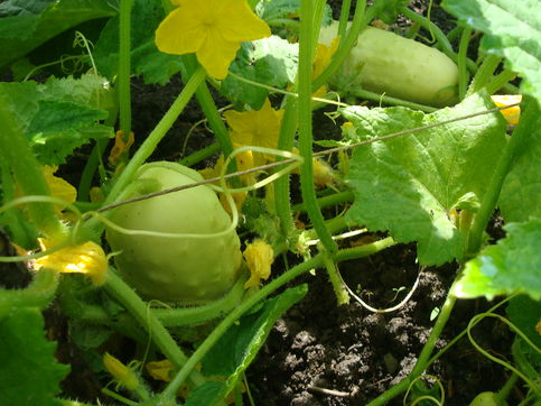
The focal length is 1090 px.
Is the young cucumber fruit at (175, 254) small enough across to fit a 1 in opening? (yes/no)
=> no
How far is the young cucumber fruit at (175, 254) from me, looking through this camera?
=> 562 mm
